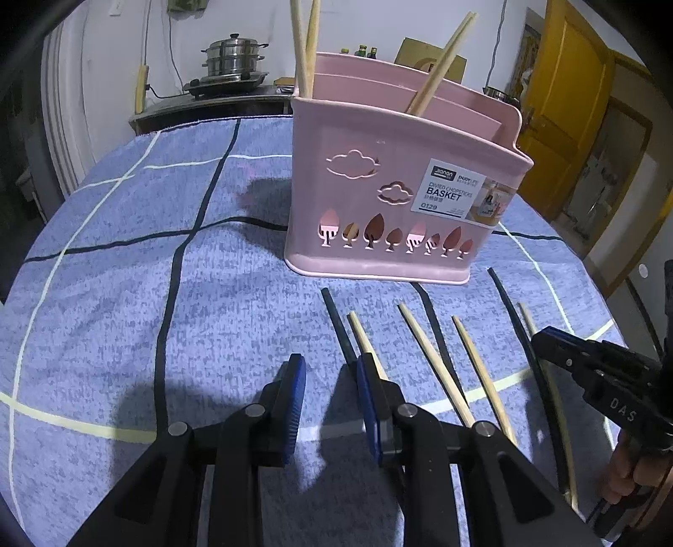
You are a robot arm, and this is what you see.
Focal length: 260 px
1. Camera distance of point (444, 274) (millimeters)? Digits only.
180
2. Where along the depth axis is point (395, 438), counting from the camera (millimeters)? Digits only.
67
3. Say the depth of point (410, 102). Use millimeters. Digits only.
121
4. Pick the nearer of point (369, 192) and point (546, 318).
point (369, 192)
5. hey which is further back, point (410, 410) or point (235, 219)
point (235, 219)
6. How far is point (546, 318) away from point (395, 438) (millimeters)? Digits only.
207
